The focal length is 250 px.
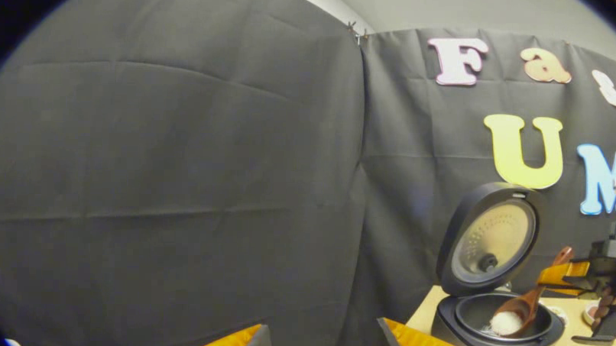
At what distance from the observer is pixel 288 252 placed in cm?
73.0

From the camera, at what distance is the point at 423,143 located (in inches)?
36.97

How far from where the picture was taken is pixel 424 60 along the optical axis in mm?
1011

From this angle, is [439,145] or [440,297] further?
[439,145]

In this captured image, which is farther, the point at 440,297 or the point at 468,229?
the point at 440,297

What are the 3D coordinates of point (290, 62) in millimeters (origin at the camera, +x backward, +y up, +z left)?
(-833, 476, 72)

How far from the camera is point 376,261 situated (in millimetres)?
960

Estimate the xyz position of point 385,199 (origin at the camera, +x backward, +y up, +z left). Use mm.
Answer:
(-987, -124, -327)

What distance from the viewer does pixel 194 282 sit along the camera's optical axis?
50.8 cm

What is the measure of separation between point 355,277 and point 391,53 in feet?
4.30

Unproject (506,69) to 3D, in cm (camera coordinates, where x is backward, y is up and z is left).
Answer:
(-75.9, 59.7, -89.4)

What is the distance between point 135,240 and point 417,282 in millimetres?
1017

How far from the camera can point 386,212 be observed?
980 millimetres

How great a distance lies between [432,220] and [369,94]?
2.411ft

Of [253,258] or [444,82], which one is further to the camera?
[444,82]

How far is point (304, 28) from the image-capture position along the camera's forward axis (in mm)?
920

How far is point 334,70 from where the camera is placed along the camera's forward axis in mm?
1027

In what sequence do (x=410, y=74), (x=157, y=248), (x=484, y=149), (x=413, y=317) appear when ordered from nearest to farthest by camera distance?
(x=157, y=248) → (x=413, y=317) → (x=484, y=149) → (x=410, y=74)

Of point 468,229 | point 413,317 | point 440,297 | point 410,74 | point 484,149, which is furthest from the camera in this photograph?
point 410,74

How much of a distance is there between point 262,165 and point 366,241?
0.60 m

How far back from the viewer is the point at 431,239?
0.85 meters

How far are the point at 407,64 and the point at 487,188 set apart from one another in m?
0.98

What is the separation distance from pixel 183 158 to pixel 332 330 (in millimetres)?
921
